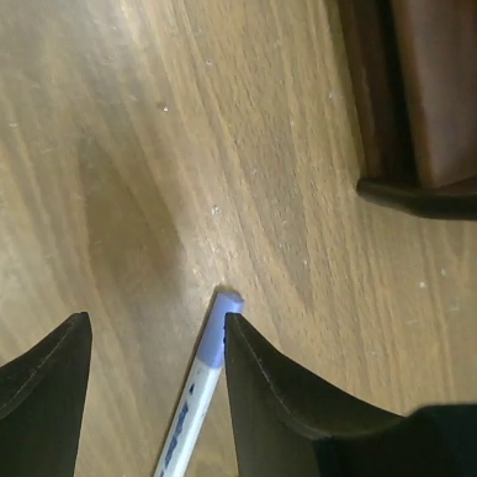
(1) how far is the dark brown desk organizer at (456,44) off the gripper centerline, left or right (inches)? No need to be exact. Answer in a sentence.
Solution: The off-center distance of the dark brown desk organizer at (456,44) from the gripper centerline is 4 in right.
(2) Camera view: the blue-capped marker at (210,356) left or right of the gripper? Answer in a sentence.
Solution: Horizontally, the blue-capped marker at (210,356) is offset from the gripper to the right.
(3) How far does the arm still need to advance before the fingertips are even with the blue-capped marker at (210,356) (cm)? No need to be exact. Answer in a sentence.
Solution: The forward distance from the fingertips along the tool axis to the blue-capped marker at (210,356) is 2 cm.
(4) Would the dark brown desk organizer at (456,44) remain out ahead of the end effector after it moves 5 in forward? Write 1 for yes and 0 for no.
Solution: 0
